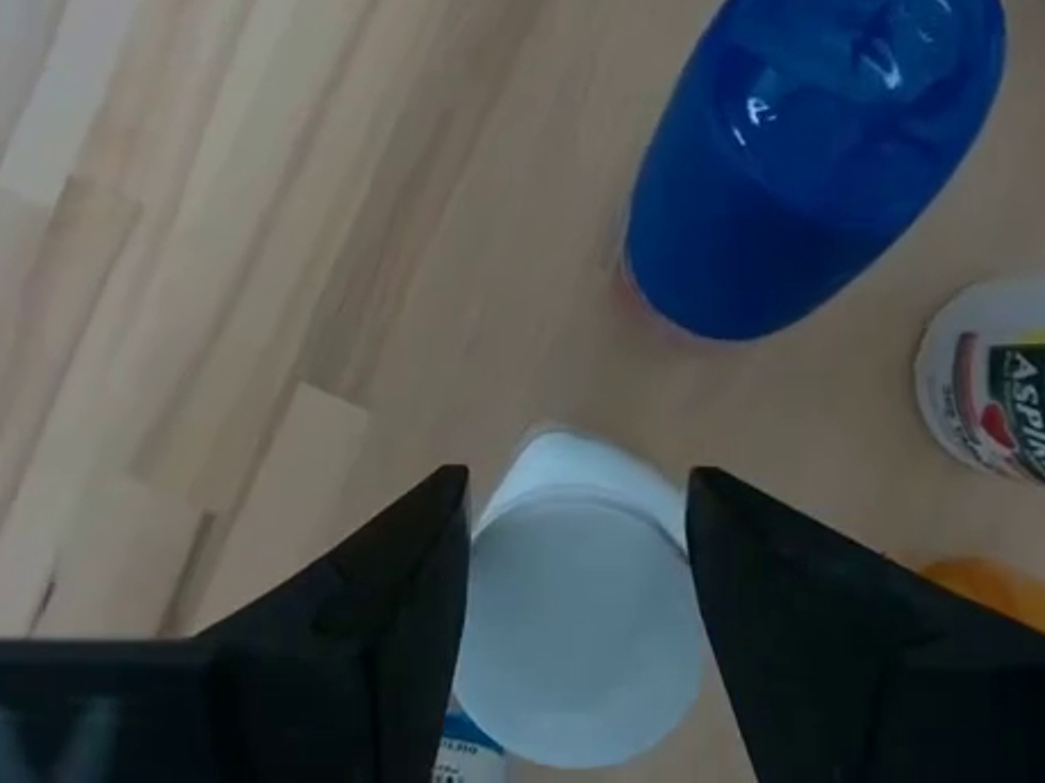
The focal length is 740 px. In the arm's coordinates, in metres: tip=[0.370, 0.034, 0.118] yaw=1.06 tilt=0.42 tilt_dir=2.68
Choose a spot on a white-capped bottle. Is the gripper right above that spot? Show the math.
White-capped bottle: at (574, 627)
Going straight down, the gripper lands at: (590, 508)
Gap right in the image ≈ -0.003 m
Gap up in the image ≈ -0.017 m
Image right, in the arm's axes = (cos(yaw), sin(yaw)) = (cos(1.06), sin(1.06)) = (0.489, 0.872)
Image up, in the arm's axes = (-sin(yaw), cos(yaw)) = (-0.872, 0.489)
Move = gap right × image right + gap up × image up = -0.003 × (0.489, 0.872) + (-0.017) × (-0.872, 0.489) = (0.013, -0.011) m
Goal = tip + move = (0.370, 0.034) + (0.013, -0.011) = (0.383, 0.023) m
Length of the move = √(0.013² + (-0.011)²) = 0.017 m
Lined up (within 0.02 m)? 0.017 < 0.02, so yes
